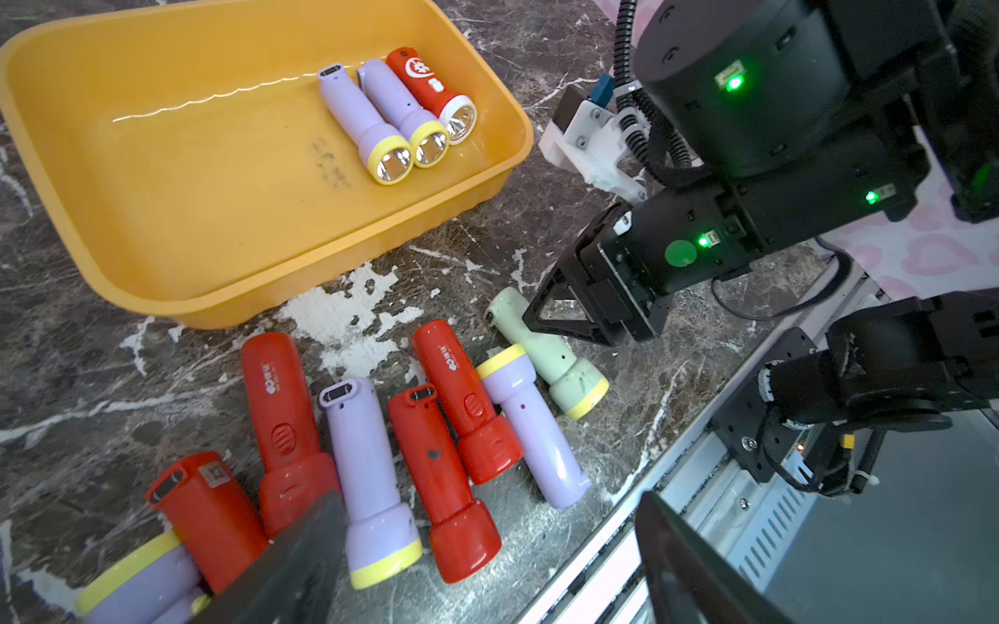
Is the gap between the fingertips and the lilac flashlight at (383,547) smaller than 4 inches? Reply YES or NO.
=> NO
How far left or right of the fingertips is the yellow tray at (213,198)? (Unit: inches)
=> left by 9.4
What's the distance between the gripper's fingertips and the red flashlight at (466,542)? (Unit: inches) Digits only.
=> 6.4
What distance along the pointing axis separates the jaws from the yellow tray? (Unit: inches) Digits only.
=> 9.9
In the picture from the camera on the wrist, what's the up/down difference between the yellow tray and the gripper's direction line? (Unit: inches)
=> up by 1.2
